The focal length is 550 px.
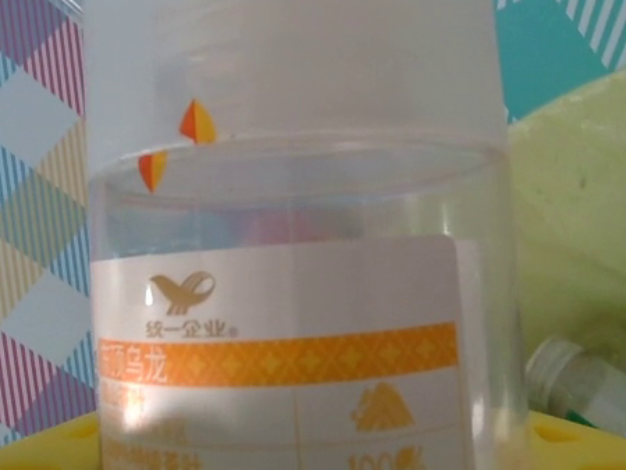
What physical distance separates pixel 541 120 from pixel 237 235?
0.283m

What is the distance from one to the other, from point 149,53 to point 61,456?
0.054 meters

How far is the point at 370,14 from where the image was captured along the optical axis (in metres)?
0.061

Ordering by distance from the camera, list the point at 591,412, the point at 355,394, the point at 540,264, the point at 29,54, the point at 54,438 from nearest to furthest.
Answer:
the point at 355,394, the point at 54,438, the point at 591,412, the point at 540,264, the point at 29,54

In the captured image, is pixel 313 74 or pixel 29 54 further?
pixel 29 54

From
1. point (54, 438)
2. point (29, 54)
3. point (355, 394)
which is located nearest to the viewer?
point (355, 394)

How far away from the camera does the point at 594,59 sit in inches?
12.40

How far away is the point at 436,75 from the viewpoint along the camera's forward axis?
6.5 cm

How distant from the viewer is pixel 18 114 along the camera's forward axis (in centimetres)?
64.5

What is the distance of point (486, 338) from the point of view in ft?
0.201

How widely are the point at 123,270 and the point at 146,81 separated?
0.073 feet

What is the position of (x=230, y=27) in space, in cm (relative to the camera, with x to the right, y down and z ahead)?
(-0.9, -2.3, 6.0)

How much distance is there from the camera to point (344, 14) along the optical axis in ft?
0.197

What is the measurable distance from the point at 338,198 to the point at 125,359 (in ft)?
0.097

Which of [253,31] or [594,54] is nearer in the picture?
[253,31]

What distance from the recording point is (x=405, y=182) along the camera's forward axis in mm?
60

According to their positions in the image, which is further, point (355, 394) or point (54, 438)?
point (54, 438)

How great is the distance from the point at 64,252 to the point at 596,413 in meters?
0.602

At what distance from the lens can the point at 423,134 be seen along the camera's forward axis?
0.062 meters

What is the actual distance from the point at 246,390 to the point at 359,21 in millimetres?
41

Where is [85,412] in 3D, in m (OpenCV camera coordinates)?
(-0.286, 0.223, 0.688)

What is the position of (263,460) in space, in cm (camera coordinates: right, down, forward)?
(-0.5, 2.2, 5.3)

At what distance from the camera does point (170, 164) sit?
0.061 m
